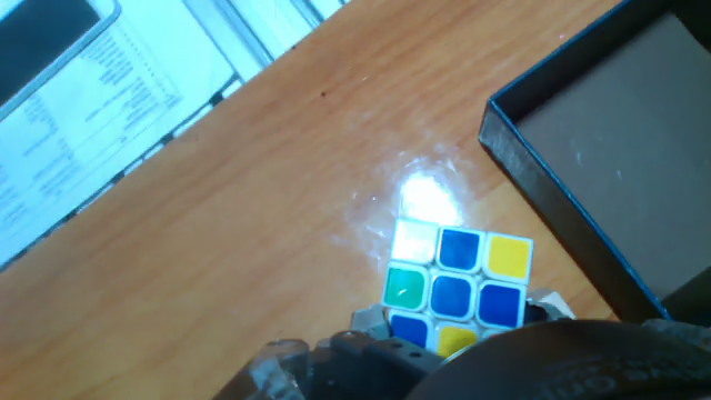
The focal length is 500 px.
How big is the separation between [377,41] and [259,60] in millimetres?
81

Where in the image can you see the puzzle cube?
(456, 291)

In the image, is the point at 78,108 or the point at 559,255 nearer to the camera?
the point at 559,255

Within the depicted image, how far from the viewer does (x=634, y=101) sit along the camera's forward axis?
12.43 inches

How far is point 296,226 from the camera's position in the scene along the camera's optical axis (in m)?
0.33

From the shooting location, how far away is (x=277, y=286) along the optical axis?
0.33 metres

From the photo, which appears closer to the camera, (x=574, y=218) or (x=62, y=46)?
(x=574, y=218)

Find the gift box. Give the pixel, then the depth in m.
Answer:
(606,167), 0.313 m

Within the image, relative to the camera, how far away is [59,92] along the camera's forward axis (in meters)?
0.35

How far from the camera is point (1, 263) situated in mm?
342

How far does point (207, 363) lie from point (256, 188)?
0.12 meters

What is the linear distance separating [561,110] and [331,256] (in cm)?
17.3

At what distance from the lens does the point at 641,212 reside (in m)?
0.31

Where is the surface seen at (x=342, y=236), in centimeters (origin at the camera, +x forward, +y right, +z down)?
(32.5, -1.3, 2.1)

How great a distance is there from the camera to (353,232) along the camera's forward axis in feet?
1.07

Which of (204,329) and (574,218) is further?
(204,329)

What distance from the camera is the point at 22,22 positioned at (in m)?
0.36

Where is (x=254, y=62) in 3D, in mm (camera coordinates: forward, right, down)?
(344, -74, -96)

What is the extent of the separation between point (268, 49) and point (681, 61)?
0.27 meters
